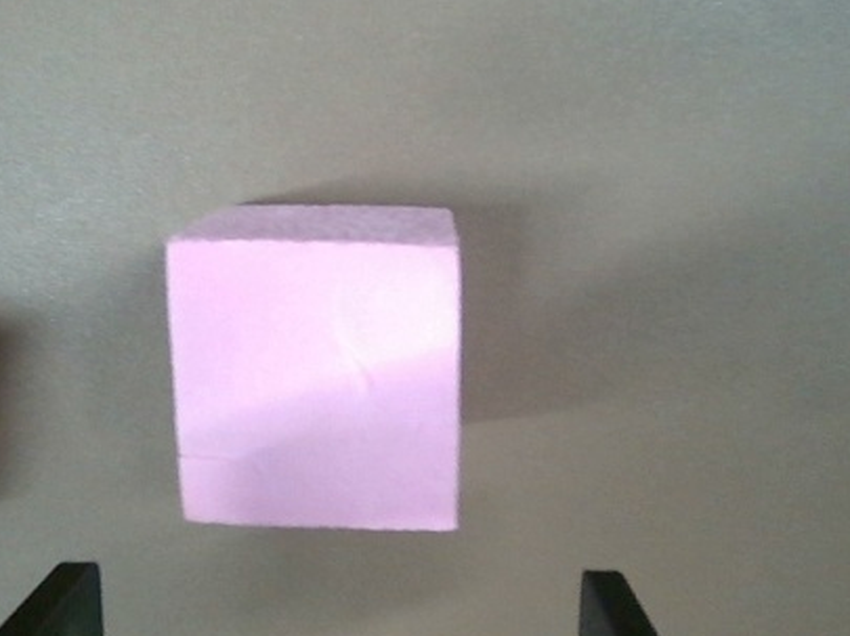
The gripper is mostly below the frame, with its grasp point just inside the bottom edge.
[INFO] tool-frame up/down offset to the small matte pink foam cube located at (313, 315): Up 0.059 metres.
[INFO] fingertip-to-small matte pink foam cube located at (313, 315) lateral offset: Left 0.006 metres.
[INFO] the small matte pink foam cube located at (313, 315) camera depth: 0.168 metres.
